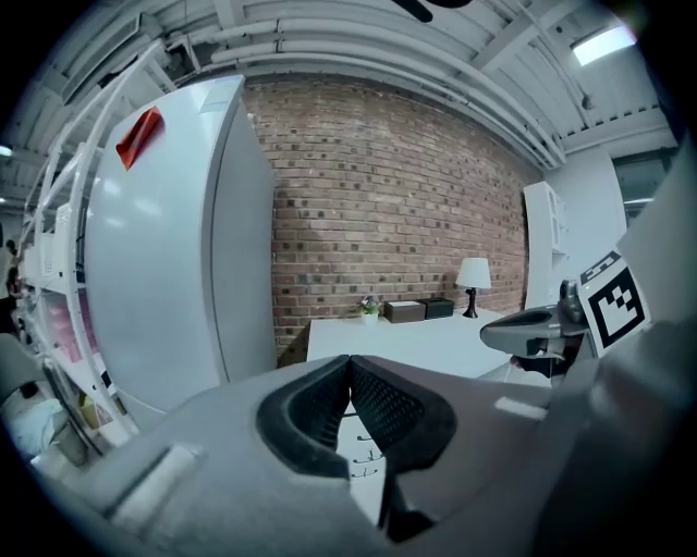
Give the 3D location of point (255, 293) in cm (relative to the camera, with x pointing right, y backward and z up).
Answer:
(-33.9, -55.3, -6.1)

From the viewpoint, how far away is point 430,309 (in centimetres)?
87.7

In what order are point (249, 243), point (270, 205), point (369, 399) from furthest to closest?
1. point (270, 205)
2. point (249, 243)
3. point (369, 399)

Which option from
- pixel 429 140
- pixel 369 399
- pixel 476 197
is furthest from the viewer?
pixel 476 197

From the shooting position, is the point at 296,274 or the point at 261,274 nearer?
the point at 261,274

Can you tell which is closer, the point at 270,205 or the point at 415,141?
the point at 270,205

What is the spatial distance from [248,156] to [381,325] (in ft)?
2.93

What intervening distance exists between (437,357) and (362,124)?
1.35m

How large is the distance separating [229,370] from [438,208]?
1.31 meters

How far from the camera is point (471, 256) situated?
107.3 cm

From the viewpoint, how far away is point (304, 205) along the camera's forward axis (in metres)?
0.84

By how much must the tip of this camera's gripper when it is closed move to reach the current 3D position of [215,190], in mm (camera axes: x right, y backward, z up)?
(-281, -151, 229)

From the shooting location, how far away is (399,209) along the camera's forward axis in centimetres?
93.5

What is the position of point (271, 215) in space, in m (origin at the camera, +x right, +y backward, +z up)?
(-0.381, -0.750, 0.302)

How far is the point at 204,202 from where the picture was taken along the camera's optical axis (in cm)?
23.1

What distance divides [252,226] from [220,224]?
215 millimetres

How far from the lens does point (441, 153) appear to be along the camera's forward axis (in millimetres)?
967

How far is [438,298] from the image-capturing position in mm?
984

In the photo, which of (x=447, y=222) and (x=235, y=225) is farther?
(x=447, y=222)

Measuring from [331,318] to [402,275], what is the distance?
491mm

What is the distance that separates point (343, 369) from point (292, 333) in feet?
2.91

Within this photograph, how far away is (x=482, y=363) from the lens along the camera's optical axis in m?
0.43

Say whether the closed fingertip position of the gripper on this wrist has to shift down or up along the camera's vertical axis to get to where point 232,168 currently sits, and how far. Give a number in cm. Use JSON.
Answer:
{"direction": "up", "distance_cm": 32.2}

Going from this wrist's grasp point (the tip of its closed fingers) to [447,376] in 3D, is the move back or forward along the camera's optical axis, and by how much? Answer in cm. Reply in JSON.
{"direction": "back", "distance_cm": 4.1}

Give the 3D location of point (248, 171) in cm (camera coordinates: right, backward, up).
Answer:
(-30.8, -41.4, 32.6)

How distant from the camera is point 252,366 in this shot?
46.0 cm

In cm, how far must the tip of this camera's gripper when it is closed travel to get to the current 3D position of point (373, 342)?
59.6
